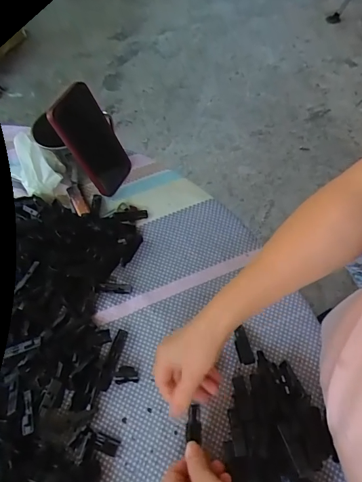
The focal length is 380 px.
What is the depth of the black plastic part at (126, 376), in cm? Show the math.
Edges: (113, 377), (139, 377)
Real span across the line of sight: about 3.1 cm
Span in the image = 139 - 113 = 26 px
Depth = focal length * real span / span in the image = 380 * 3.1 / 26 = 45.3 cm
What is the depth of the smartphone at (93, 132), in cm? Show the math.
Edges: (61, 94), (121, 184)
Real span across the line of sight: about 15.9 cm
Span in the image = sqrt((121 - 61)^2 + (184 - 94)^2) = 108 px
Depth = focal length * real span / span in the image = 380 * 15.9 / 108 = 55.9 cm
